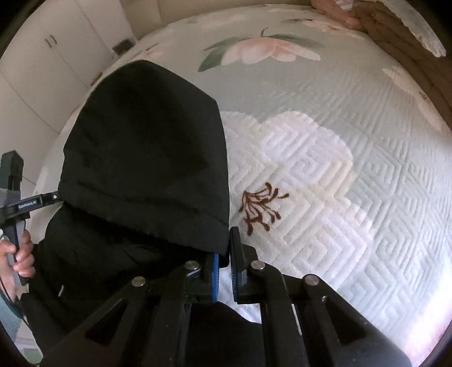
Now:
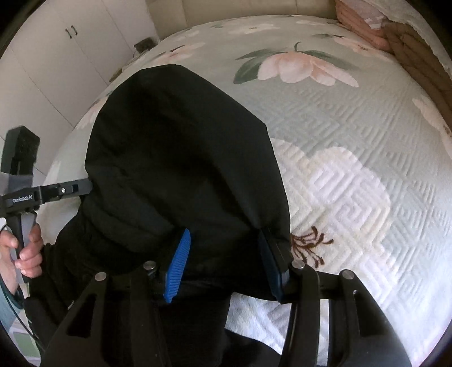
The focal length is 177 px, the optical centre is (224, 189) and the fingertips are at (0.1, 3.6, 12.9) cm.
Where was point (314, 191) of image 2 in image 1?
[266, 151]
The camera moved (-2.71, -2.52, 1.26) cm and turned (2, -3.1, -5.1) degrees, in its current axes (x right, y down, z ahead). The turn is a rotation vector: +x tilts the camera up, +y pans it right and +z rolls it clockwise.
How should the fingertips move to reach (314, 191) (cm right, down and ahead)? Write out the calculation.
In image 1: (266, 151)
Lens distortion: too large to triangulate
Depth by eye ~ 12.9 cm
Right of the camera ~ 7.3 cm
Down from the camera ~ 0.2 cm
From the fingertips = (right, down, depth) - fingertips = (7.3, 0.2, 12.9) - (0.1, 3.6, 12.9) = (7.2, -3.4, 0.0) cm
Would the fingertips close on that exact spot? no
